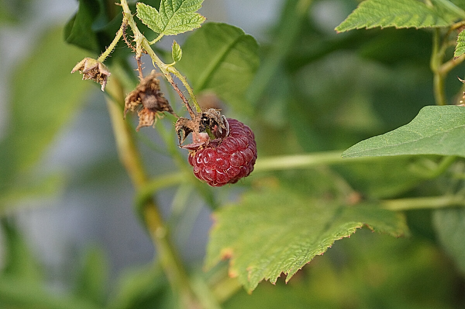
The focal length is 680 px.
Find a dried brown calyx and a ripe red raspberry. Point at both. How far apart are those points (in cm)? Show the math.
Dried brown calyx: pixel (147, 101), depth ≈ 15.3 cm
Ripe red raspberry: pixel (226, 157), depth ≈ 16.8 cm
Offset in the image plane ≈ 2.2 cm
Depth offset = 16.8 − 15.3 = 1.5 cm
Straight-line distance = √(offset in the image plane² + depth offset²) = √(2.2² + 1.5²) = 2.7 cm
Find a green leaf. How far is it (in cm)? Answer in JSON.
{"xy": [286, 233], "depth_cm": 19.8}
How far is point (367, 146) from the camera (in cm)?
14.7
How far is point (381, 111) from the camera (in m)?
0.282
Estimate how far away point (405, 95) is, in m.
0.281
